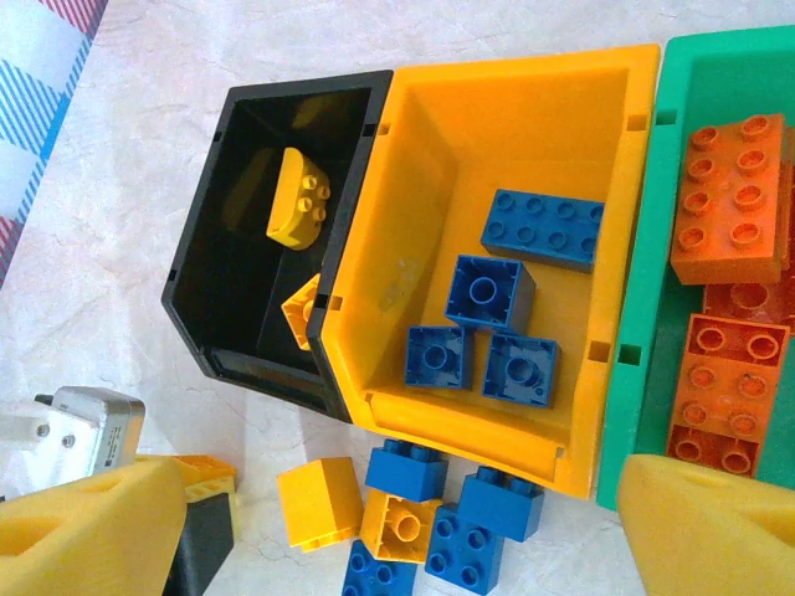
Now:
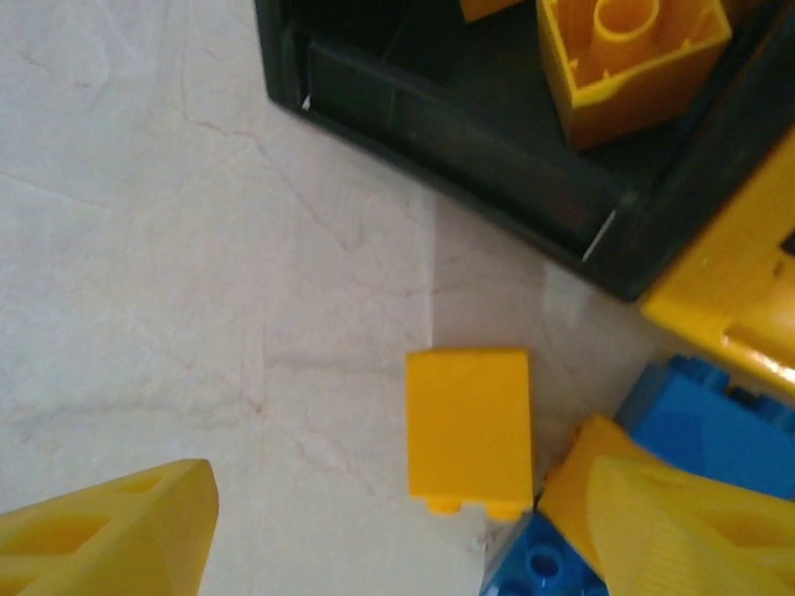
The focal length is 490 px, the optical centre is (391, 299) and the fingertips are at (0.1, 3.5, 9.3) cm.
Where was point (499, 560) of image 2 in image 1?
[346, 569]
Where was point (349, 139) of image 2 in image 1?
[239, 385]
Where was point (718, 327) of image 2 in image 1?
[373, 424]
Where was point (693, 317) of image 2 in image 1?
[365, 423]
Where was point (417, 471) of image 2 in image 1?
[291, 531]
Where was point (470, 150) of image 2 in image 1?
[279, 377]
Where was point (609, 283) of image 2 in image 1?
[340, 418]
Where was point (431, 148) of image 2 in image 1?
[269, 379]
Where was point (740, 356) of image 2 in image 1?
[388, 433]
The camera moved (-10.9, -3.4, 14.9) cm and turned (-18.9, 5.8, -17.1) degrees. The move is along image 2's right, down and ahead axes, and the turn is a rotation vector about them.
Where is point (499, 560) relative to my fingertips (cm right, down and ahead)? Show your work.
Match in image 1: (346, 569)
Lens distortion: small
Corrected for the turn = (346, 569) rotated by (18.9, -5.8, 17.1) degrees = (255, 361)
Shift in x = 255 − 499 = -244 px
Pixels from centre = 255 − 391 = -136 px
Depth = (focal length × move right − pixels from centre × move ahead) / shift = (490 × (-10.9) − (-136) × 14.9) / (-244) = (-5341 − (-2026.4)) / (-244) = -3314.6 / (-244) = 13.6 cm
Right of the camera = (x − centre x) × depth / focal length = (499 − 391) × 13.6 / 490 = 3.0 cm
Down from the camera = (y − centre y) × depth / focal length = (560 − 299) × 13.6 / 490 = 7.2 cm
From the fingertips = (right, down, depth) − fingertips = (3.0, 7.2, 13.6) − (0.1, 3.5, 9.3) = (2.9, 3.7, 4.3) cm
Is that point where the fingertips would close? no
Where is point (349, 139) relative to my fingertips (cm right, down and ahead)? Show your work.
Match in image 1: (239, 385)
Lens distortion: small
Corrected for the turn = (239, 385) rotated by (18.9, -5.8, 17.1) degrees = (186, 165)
Shift in x = 186 − 349 = -163 px
Pixels from centre = 186 − 391 = -205 px
Depth = (focal length × move right − pixels from centre × move ahead) / shift = (490 × (-10.9) − (-205) × 14.9) / (-163) = (-5341 − (-3054.5)) / (-163) = -2286.5 / (-163) = 14.0 cm
Right of the camera = (x − centre x) × depth / focal length = (349 − 391) × 14.0 / 490 = -1.2 cm
Down from the camera = (y − centre y) × depth / focal length = (139 − 299) × 14.0 / 490 = -4.6 cm
From the fingertips = (right, down, depth) − fingertips = (-1.2, -4.6, 14.0) − (0.1, 3.5, 9.3) = (-1.3, -8.1, 4.7) cm
Is that point where the fingertips would close? no
